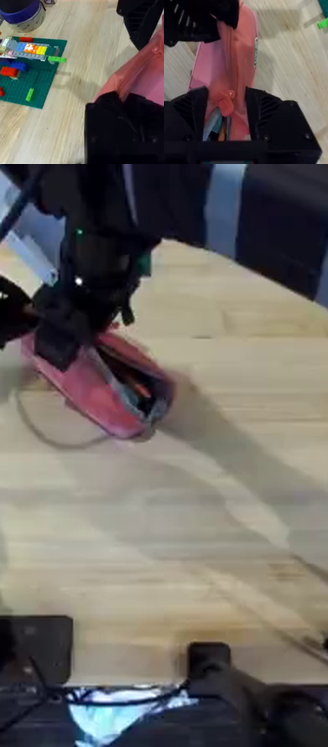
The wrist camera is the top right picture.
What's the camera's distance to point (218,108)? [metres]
about 0.209 m

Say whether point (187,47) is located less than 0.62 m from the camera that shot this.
yes

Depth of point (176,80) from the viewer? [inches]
about 10.4 in

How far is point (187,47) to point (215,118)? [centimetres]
about 12.0 cm

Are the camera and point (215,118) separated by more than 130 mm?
yes

